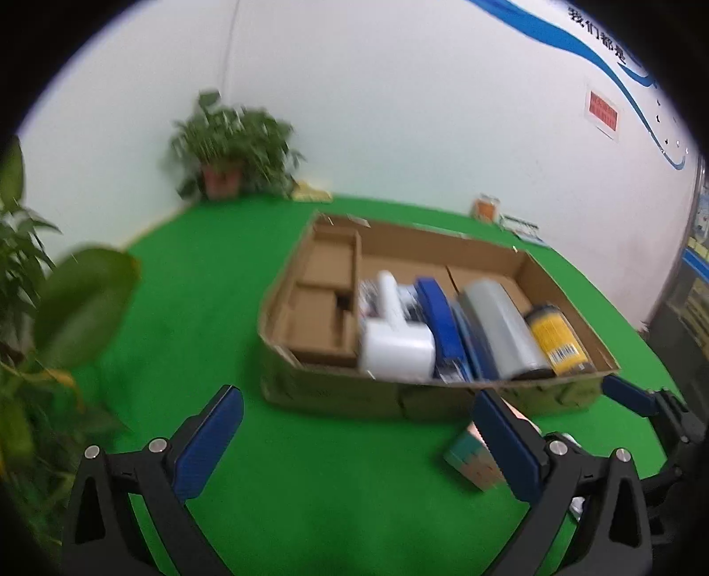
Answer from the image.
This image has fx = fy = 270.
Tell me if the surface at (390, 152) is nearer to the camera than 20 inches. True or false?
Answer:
false
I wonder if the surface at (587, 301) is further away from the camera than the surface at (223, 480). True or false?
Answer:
true
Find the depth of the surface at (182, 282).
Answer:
roughly 16.4 inches
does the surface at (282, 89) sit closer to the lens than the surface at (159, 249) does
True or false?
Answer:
false
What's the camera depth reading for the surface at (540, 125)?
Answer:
roughly 29.4 inches
